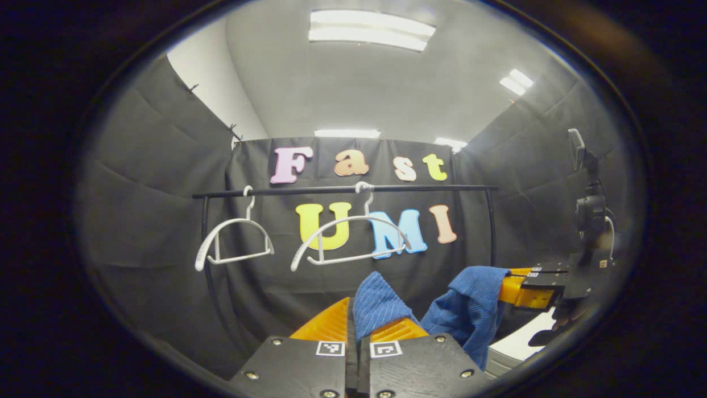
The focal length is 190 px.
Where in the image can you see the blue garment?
(468, 308)

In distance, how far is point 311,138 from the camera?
54.38 inches

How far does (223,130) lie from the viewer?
1062 mm

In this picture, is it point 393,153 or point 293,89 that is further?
point 293,89

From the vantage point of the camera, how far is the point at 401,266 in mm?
994

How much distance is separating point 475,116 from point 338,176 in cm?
276.7

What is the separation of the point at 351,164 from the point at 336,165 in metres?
0.118

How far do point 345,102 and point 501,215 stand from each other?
2.466 metres

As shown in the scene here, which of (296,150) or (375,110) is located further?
(375,110)

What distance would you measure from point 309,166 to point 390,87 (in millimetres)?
1812

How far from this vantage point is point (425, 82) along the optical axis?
1.827 meters

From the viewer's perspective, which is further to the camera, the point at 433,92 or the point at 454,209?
the point at 433,92

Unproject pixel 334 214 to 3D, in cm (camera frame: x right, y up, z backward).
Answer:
(-11.7, -11.3, -112.8)

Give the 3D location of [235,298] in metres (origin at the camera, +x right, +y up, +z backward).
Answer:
(-0.635, -0.601, -0.679)

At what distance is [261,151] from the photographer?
1208mm

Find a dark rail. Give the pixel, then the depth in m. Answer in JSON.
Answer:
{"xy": [342, 190], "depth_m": 0.447}

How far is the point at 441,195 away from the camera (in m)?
1.324

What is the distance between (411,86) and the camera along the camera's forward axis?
76.18 inches

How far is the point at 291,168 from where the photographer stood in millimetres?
1198
